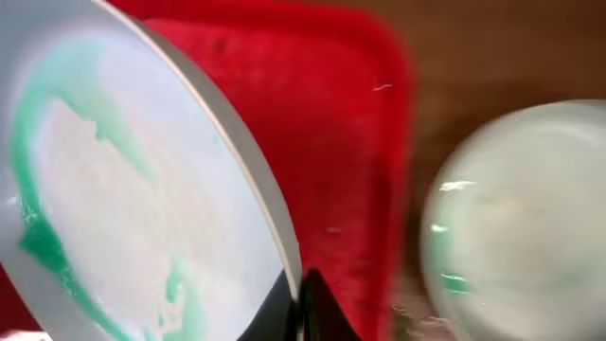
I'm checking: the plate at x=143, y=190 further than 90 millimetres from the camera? Yes
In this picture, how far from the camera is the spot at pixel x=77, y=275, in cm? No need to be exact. 15 centimetres, roughly.
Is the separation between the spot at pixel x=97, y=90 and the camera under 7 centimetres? No
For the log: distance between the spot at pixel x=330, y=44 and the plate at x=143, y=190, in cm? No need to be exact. Approximately 15 centimetres.
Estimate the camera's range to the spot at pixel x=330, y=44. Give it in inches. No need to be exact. It's 8 inches away.
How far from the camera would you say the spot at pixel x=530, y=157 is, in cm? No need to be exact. About 21 centimetres.
